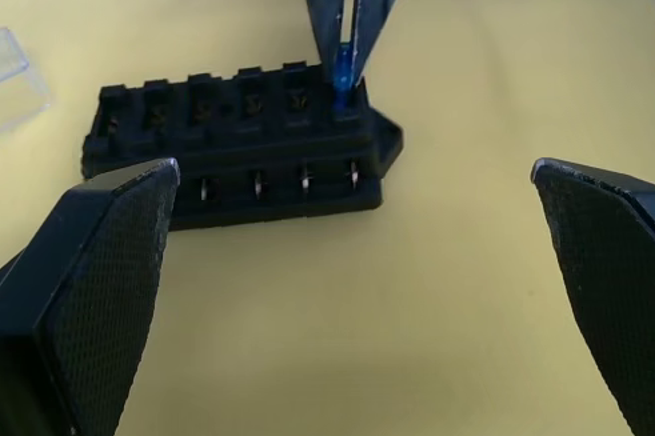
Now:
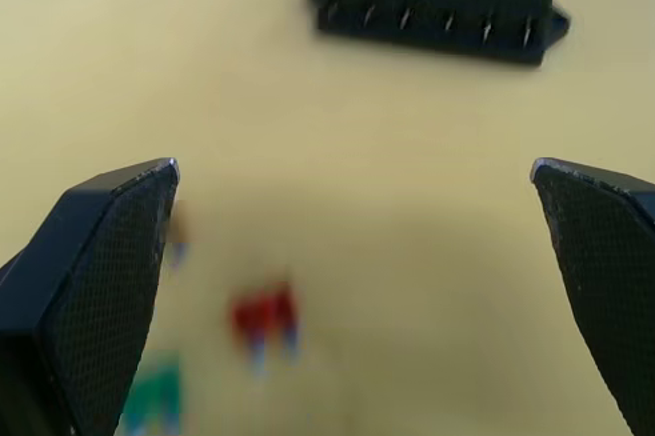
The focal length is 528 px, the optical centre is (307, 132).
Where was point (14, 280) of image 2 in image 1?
on the gripper
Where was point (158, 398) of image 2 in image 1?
out of view
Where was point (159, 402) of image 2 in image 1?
out of view
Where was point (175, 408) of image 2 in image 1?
out of view
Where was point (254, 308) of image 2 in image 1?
out of view
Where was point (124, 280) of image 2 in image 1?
on the gripper
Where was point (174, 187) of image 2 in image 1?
on the gripper
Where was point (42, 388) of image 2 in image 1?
on the gripper
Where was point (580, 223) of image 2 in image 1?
on the gripper
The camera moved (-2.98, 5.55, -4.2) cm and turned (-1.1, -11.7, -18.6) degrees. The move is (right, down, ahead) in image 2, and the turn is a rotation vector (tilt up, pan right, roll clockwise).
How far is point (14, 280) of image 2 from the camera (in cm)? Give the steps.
Match in image 1: it moves with the camera, so can't triangulate
Estimated depth: about 6.1 cm
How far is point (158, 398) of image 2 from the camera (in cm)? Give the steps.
Match in image 1: out of view, so can't triangulate
Estimated depth: about 12.6 cm
